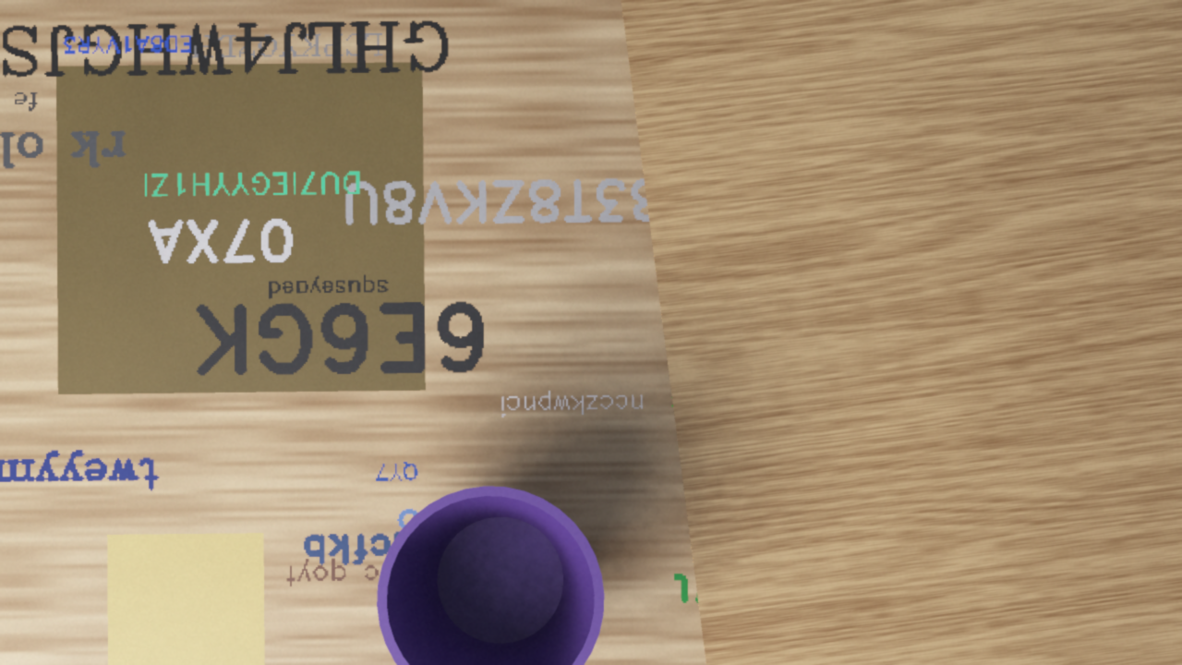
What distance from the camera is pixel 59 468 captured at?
781 mm

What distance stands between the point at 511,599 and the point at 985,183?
0.701 ft

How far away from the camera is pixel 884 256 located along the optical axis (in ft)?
2.566

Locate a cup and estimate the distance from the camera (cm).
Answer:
[490, 584], 77.6 cm

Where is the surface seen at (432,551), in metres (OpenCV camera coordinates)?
(-0.052, 0.072, 0.756)

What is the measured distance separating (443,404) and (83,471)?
0.124 meters

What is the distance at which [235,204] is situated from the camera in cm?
78.3

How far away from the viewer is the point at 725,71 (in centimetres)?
78.4

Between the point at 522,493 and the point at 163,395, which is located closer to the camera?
the point at 522,493

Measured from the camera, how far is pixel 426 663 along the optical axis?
0.716 metres

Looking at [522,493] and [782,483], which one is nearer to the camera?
[522,493]

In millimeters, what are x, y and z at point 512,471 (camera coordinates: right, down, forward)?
(-26, 47, 781)

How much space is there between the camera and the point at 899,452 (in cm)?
78.0

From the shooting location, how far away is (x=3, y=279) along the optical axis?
30.81 inches

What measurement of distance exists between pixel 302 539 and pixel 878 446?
0.197 m

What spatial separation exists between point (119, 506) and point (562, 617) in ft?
0.512

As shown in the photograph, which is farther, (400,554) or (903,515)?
(903,515)

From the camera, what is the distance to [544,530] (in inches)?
30.02
